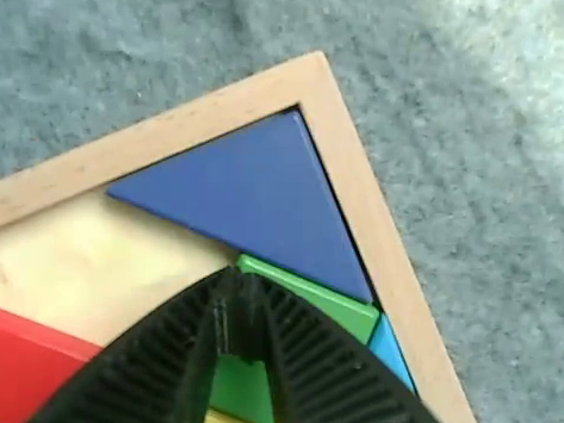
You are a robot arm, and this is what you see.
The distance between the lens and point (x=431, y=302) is 13.6 centimeters.
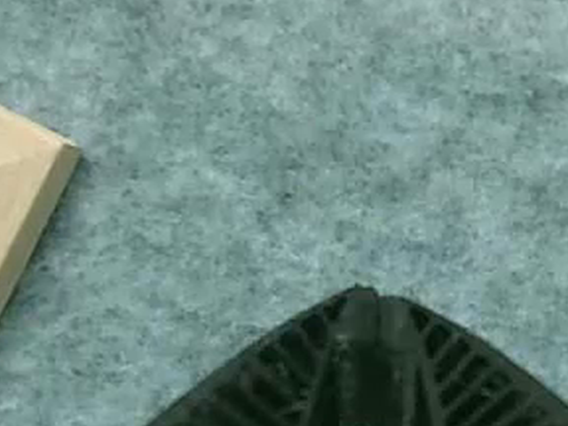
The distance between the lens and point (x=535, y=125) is 14.8 centimeters.
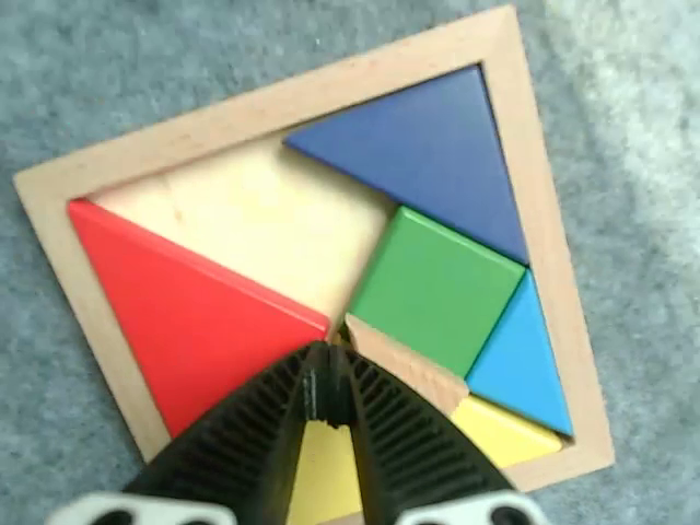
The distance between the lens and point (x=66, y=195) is 11.6 centimeters.
